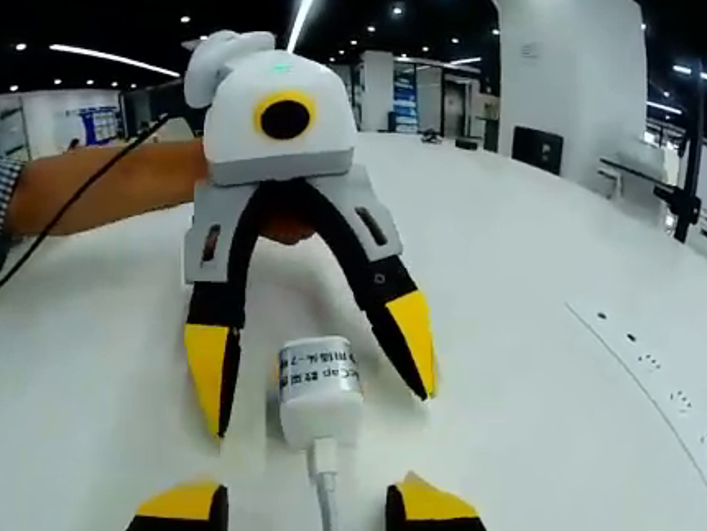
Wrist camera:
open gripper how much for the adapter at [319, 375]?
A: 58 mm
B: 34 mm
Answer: B
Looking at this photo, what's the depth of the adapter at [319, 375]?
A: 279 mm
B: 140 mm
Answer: B
